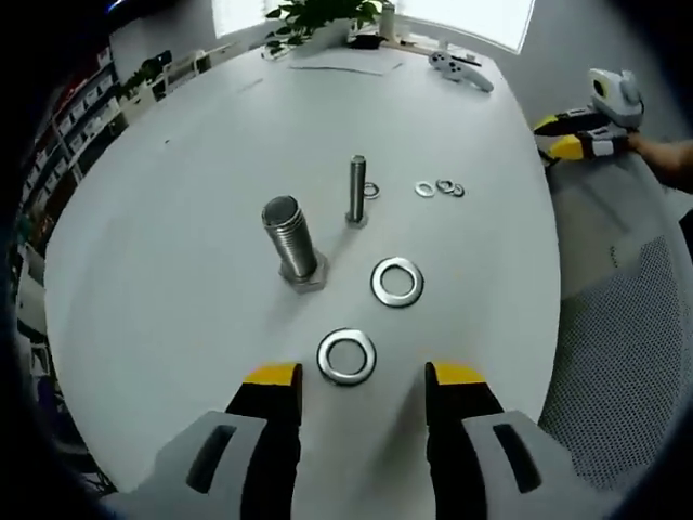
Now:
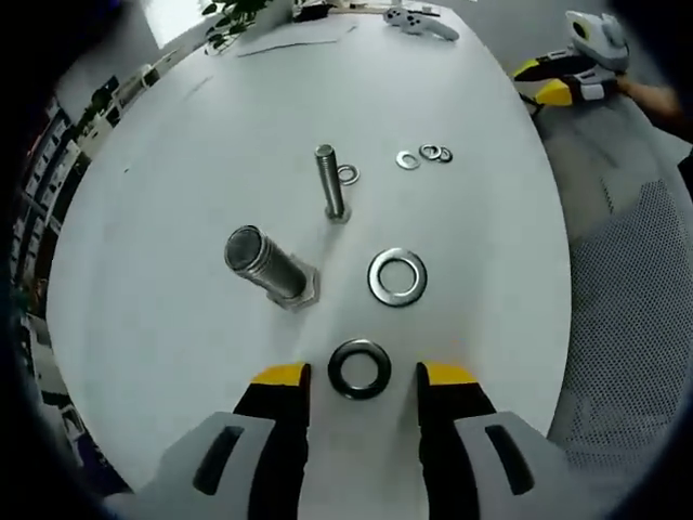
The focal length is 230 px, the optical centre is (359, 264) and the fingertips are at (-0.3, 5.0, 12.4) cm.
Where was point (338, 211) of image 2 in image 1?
[357, 217]
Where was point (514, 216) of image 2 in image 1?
[513, 251]
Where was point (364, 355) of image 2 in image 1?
[353, 344]
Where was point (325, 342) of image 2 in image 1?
[321, 327]
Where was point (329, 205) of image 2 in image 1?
[351, 209]
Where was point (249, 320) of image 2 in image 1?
[255, 292]
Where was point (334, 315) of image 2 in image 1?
[334, 304]
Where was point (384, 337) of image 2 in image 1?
[377, 332]
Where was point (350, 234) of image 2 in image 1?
[363, 239]
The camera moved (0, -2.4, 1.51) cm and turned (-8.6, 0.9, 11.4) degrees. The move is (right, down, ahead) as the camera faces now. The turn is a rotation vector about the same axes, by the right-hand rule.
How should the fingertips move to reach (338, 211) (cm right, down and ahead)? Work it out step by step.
In image 1: (357, 217)
Lens distortion: small
With the camera's turn undone = (357, 217) rotated by (8.6, -0.9, -11.4) degrees = (340, 182)
Disparity in y = 182 - 211 = -29 px
Pixels from centre = 182 - 264 = -82 px
Depth = (focal length * move down - pixels from centre * move ahead) / disparity = (230 * (-2.4) - (-82) * 1.51) / (-29) = (-552 - (-123.82)) / (-29) = -428.18 / (-29) = 14.8 cm
Right of the camera = (x - centre x) * depth / focal length = (338 - 359) * 14.8 / 230 = -1.4 cm
Down from the camera = (y - centre y) * depth / focal length = (211 - 264) * 14.8 / 230 = -3.4 cm
From the fingertips = (right, down, depth) - fingertips = (-1.4, -3.4, 14.8) - (-0.3, 5.0, 12.4) = (-1.1, -8.4, 2.4) cm
Between the fingers? no
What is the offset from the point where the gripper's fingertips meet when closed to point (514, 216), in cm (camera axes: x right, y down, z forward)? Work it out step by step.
In image 1: (513, 251)
Lens distortion: significant, but it mostly cancels in the depth
With the camera's turn undone = (513, 251) rotated by (8.6, -0.9, -11.4) degrees = (503, 186)
Disparity in y = 186 - 216 = -30 px
Pixels from centre = 186 - 264 = -78 px
Depth = (focal length * move down - pixels from centre * move ahead) / disparity = (230 * (-2.4) - (-78) * 1.51) / (-30) = (-552 - (-117.78)) / (-30) = -434.22 / (-30) = 14.5 cm
Right of the camera ≈ 12.0 cm
Down from the camera ≈ -3.7 cm
From the fingertips = (right, down, depth) - fingertips = (12.0, -3.7, 14.5) - (-0.3, 5.0, 12.4) = (12.3, -8.7, 2.1) cm
Between the fingers? no
